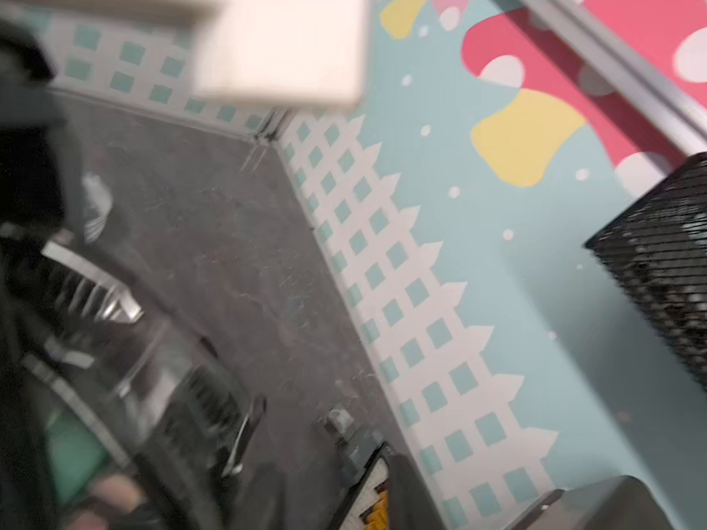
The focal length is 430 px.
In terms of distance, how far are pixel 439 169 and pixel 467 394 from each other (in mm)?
275

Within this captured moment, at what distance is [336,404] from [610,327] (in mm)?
303

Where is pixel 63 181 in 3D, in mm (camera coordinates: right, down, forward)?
(-67, -18, 94)

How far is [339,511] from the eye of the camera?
16.92 inches

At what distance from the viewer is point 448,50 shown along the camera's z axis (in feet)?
1.911

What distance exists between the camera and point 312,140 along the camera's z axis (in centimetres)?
76.4

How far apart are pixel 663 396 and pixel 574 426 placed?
0.086 meters

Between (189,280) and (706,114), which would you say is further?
(189,280)

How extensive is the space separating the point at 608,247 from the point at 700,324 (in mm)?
62

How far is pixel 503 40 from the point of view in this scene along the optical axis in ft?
1.737

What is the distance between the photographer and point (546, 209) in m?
0.490

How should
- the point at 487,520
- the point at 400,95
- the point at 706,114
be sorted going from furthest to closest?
the point at 400,95, the point at 487,520, the point at 706,114

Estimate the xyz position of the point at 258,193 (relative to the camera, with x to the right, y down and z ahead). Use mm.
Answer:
(-151, -105, 657)

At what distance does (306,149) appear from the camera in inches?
30.59

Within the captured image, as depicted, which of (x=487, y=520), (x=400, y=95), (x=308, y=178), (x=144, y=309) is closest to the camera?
(x=144, y=309)

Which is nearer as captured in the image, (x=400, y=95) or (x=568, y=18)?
(x=568, y=18)

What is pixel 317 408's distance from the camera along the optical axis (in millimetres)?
492

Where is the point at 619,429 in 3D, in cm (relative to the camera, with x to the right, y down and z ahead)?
(25.8, 14.9, 43.8)

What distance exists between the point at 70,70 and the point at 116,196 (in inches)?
9.46

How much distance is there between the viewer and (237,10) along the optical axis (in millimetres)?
65

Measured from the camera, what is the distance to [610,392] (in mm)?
444

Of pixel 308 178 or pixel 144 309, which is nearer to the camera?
pixel 144 309

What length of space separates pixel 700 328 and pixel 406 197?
0.404m
